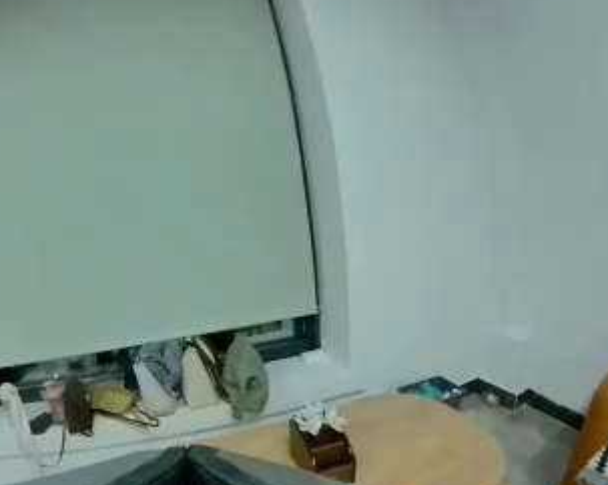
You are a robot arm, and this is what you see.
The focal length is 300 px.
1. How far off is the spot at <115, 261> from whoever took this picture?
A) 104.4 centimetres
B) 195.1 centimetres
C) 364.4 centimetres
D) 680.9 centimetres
A) 104.4 centimetres
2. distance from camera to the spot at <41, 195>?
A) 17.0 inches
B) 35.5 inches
B) 35.5 inches
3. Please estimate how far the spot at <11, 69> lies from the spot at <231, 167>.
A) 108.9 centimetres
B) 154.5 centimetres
A) 108.9 centimetres
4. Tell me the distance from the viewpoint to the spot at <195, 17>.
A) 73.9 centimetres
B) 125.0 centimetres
B) 125.0 centimetres
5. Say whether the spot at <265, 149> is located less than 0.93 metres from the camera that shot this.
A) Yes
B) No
B) No
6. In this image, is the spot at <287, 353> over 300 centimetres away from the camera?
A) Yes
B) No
B) No
